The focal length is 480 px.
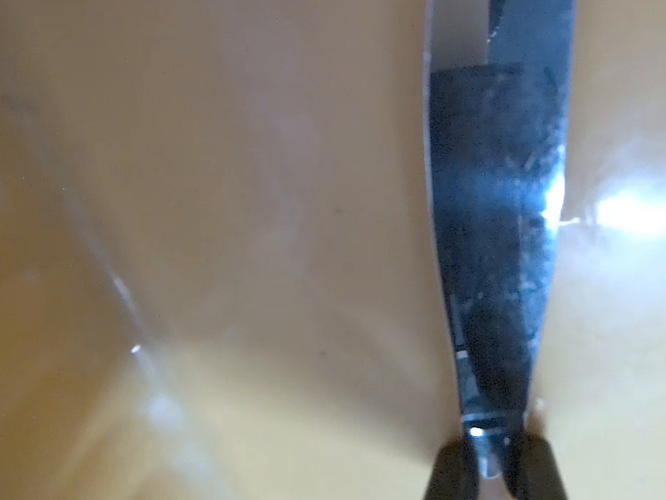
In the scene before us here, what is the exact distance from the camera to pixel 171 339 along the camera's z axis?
0.302 ft

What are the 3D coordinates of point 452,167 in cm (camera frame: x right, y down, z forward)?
(1.5, -1.0, 5.9)

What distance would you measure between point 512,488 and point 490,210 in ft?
0.20

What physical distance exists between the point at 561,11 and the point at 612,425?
0.250ft

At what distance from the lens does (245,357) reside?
92mm

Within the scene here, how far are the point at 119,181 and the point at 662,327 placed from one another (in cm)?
8.3

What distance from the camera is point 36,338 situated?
83mm

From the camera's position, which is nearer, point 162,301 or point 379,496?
point 162,301

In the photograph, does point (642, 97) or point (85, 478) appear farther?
point (85, 478)

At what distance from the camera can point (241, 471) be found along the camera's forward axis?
0.375 feet

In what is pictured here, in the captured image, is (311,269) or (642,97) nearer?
(642,97)

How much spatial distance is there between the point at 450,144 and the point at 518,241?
0.67 inches

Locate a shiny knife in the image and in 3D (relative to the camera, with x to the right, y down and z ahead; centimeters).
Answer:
(501,148), at (2.1, -1.2, 5.6)

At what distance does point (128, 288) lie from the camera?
0.09m

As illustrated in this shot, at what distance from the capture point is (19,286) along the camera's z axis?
7.9 cm

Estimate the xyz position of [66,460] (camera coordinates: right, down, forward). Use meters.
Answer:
(-0.037, 0.029, 0.092)

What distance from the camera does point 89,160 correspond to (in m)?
0.07

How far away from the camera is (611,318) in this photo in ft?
0.23
